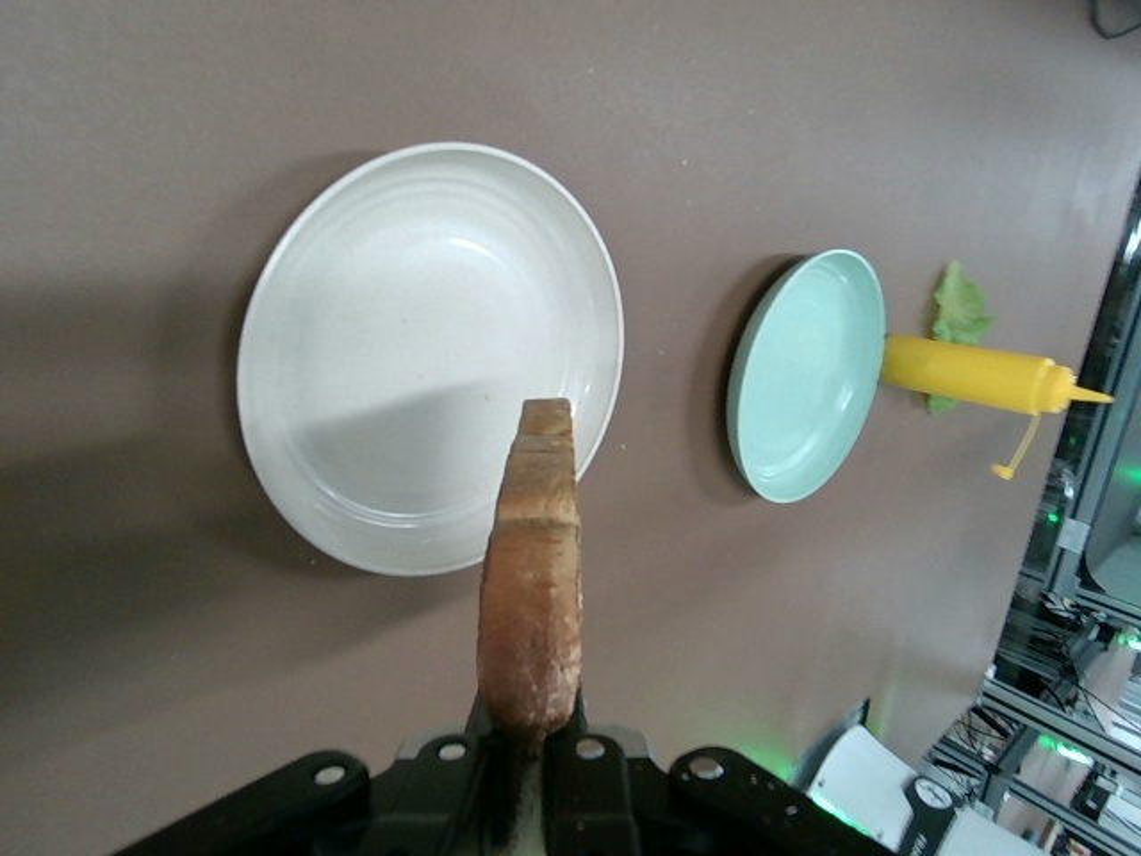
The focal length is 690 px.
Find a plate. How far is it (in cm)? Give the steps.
Pixel: (437, 293)
Edges: (266, 492), (587, 216)
Apparent size = √((587 − 266)² + (492 − 216)²) = 423 px
True size ≈ 20.1 cm
Depth = focal length × true size / apparent size = 690 × 20.1 / 423 = 32.8 cm
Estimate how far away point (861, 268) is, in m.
0.55
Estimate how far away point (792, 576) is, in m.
0.68
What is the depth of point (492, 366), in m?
0.36
